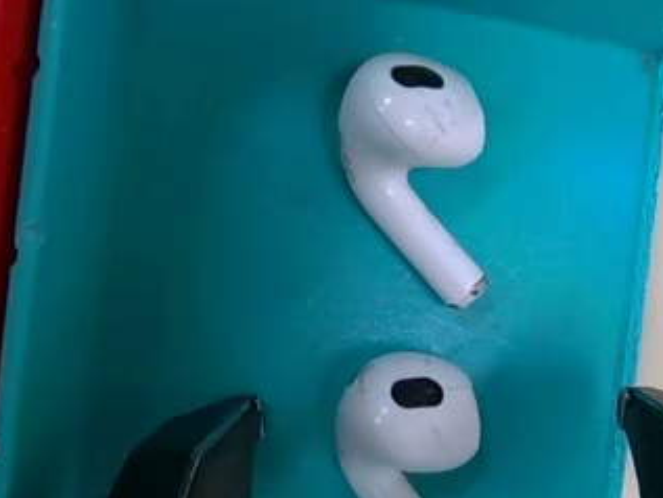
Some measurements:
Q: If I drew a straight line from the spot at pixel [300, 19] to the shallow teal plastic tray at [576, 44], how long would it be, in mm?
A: roughly 38 millimeters
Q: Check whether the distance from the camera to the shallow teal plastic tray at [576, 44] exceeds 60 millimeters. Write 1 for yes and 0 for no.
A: 1
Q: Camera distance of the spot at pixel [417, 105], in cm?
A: roughly 9.7 centimeters
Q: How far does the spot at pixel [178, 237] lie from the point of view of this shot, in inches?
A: roughly 4.3 inches
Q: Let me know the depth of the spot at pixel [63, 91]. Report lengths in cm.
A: roughly 8.4 centimeters
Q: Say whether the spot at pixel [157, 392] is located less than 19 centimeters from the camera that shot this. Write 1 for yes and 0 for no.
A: 1
